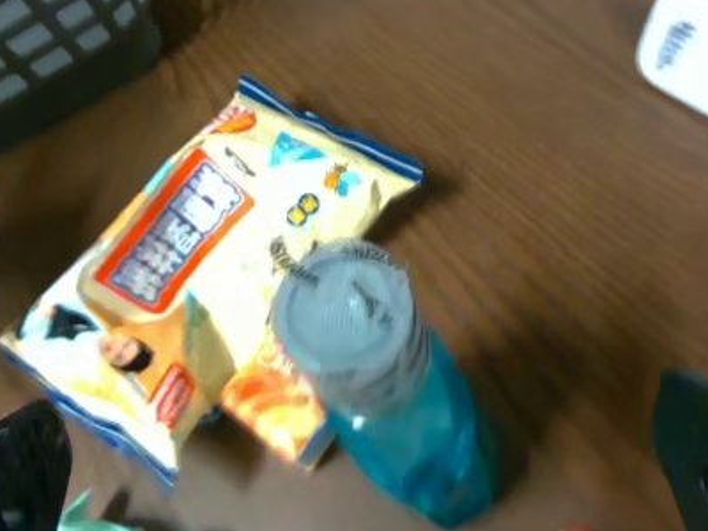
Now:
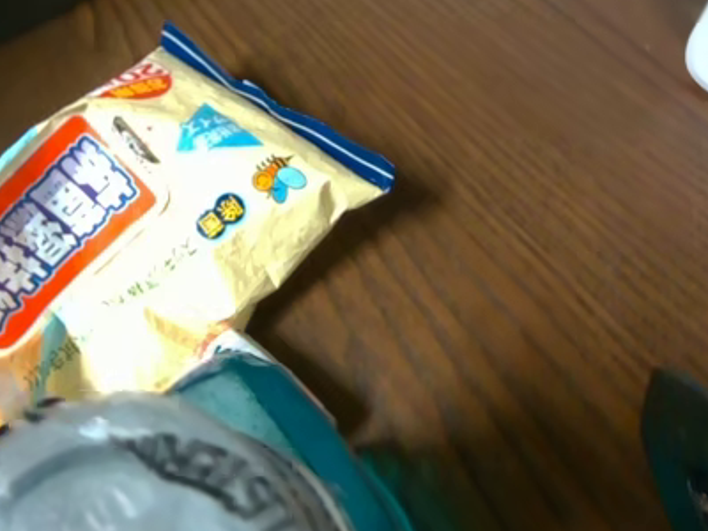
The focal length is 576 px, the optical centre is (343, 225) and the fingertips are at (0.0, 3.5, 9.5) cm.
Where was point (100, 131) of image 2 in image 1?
[214, 158]
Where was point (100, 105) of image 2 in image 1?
[212, 139]
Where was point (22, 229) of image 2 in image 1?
[166, 230]
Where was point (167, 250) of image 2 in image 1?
[266, 237]
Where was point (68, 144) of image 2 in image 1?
[192, 168]
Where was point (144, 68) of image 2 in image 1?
[233, 109]
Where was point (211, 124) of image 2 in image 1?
[290, 146]
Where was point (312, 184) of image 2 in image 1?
[365, 182]
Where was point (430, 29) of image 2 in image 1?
[440, 56]
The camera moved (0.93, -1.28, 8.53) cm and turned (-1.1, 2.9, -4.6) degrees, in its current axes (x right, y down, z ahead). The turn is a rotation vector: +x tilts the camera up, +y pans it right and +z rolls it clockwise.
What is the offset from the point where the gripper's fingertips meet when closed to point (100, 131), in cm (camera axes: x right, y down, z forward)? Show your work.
Match in image 1: (214, 158)
Lens distortion: small
Without the rotation = (214, 158) rotated by (1.1, -2.9, 4.6) degrees = (189, 134)
Disparity in x = 189 - 100 = 89 px
Pixels from centre = 189 - 343 = -154 px
Depth = (focal length * move right - pixels from centre * move ahead) / disparity = (576 * 0.93 - (-154) * 8.53) / 89 = (535.68 - (-1313.62)) / 89 = 1849.3 / 89 = 20.8 cm
Right of the camera = (x - centre x) * depth / focal length = (100 - 343) * 20.8 / 576 = -8.8 cm
Down from the camera = (y - centre y) * depth / focal length = (131 - 225) * 20.8 / 576 = -3.4 cm
From the fingertips = (right, down, depth) - fingertips = (-8.8, -3.4, 20.8) - (0.0, 3.5, 9.5) = (-8.8, -6.9, 11.3) cm
Would closing now pinch that exact spot? no
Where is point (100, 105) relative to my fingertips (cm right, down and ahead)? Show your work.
Match in image 1: (212, 139)
Lens distortion: small
Without the rotation = (212, 139) rotated by (1.1, -2.9, 4.6) degrees = (188, 115)
Disparity in x = 188 - 100 = 88 px
Pixels from centre = 188 - 343 = -155 px
Depth = (focal length * move right - pixels from centre * move ahead) / disparity = (576 * 0.93 - (-155) * 8.53) / 88 = (535.68 - (-1322.15)) / 88 = 1857.83 / 88 = 21.1 cm
Right of the camera = (x - centre x) * depth / focal length = (100 - 343) * 21.1 / 576 = -8.9 cm
Down from the camera = (y - centre y) * depth / focal length = (105 - 225) * 21.1 / 576 = -4.4 cm
From the fingertips = (right, down, depth) - fingertips = (-8.9, -4.4, 21.1) - (0.0, 3.5, 9.5) = (-8.9, -7.9, 11.6) cm
Would closing now pinch that exact spot? no
